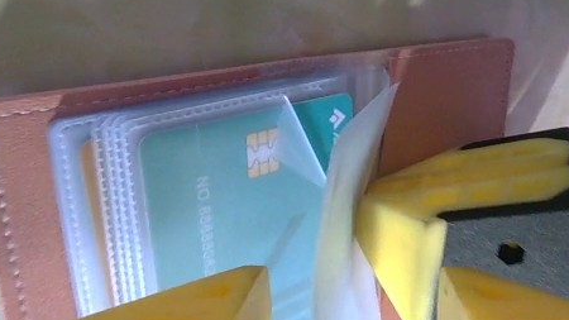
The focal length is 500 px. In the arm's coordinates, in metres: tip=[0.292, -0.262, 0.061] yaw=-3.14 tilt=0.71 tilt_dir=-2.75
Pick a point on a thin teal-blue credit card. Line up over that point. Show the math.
Thin teal-blue credit card: at (209, 219)
Spot straight below the gripper: (269, 199)
Gap right in the picture ≈ -0.015 m
Gap up in the picture ≈ -0.001 m
Picture right, in the arm's axes = (cos(yaw), sin(yaw)) = (cos(-3.14), sin(-3.14)) = (-1.000, -0.002)
Picture up, in the arm's axes = (-sin(yaw), cos(yaw)) = (0.002, -1.000)
Move = gap right × picture right + gap up × picture up = -0.015 × (-1.000, -0.002) + (-0.001) × (0.002, -1.000) = (0.015, 0.001) m
Goal = tip + move = (0.292, -0.262) + (0.015, 0.001) = (0.307, -0.261) m
Distance to move = √(0.015² + 0.001²) = 0.015 m
Already lined up (within 0.02 m)? 0.015 < 0.02, so yes
